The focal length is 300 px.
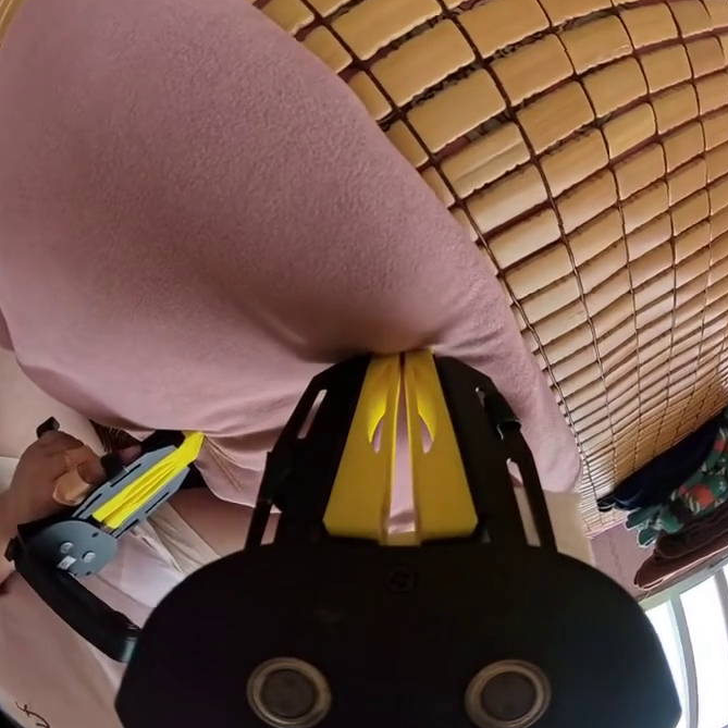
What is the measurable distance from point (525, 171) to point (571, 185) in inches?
0.99

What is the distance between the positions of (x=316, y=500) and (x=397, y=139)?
113mm

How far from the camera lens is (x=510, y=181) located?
0.315 feet

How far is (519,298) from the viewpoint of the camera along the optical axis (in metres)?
0.14

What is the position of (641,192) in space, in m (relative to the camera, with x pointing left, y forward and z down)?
(-0.132, 0.090, -0.081)

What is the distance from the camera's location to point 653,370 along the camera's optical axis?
18.6cm

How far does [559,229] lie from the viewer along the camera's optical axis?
0.11 meters

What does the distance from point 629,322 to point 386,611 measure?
21.3 cm

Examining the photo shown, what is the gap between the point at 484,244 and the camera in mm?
118

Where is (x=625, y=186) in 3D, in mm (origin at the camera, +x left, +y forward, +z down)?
(-119, 90, -81)

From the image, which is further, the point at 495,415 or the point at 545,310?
the point at 545,310

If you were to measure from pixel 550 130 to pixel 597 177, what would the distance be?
3.4cm

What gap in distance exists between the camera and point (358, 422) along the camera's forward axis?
85mm

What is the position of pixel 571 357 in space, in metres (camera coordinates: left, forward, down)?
(-0.135, 0.169, -0.002)

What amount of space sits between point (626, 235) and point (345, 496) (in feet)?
0.57

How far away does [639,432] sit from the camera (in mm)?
254

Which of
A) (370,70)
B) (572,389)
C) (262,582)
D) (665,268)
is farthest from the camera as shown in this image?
(572,389)

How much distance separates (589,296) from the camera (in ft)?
0.45

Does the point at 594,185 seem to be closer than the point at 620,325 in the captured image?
Yes

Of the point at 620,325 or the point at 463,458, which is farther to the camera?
the point at 620,325

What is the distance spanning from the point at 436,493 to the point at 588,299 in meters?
0.15

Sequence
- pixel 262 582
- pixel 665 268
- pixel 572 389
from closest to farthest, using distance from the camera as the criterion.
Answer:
pixel 262 582
pixel 665 268
pixel 572 389

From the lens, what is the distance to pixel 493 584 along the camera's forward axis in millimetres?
43
